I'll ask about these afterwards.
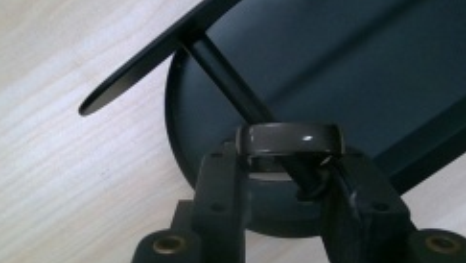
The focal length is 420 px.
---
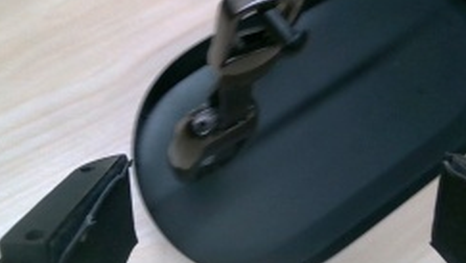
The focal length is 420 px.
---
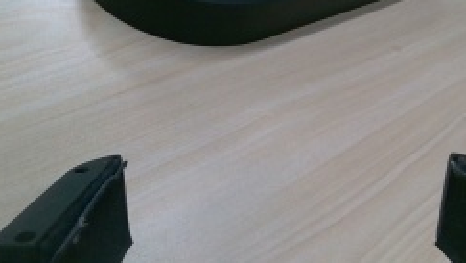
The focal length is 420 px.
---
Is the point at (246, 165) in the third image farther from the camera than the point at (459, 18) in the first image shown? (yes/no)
No
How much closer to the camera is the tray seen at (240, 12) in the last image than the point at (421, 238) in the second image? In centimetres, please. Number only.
4.8
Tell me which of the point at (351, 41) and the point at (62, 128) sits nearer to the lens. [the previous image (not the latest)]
point at (62, 128)
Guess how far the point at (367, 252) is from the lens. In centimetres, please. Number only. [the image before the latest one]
27.0
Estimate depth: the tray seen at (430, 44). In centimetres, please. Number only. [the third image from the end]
25.6
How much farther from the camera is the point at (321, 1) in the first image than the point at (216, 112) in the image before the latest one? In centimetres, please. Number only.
6.2
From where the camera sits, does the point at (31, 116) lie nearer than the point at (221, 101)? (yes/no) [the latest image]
Yes
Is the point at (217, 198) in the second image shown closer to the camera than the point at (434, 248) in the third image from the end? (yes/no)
No
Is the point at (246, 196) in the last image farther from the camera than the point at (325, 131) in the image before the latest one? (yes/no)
No
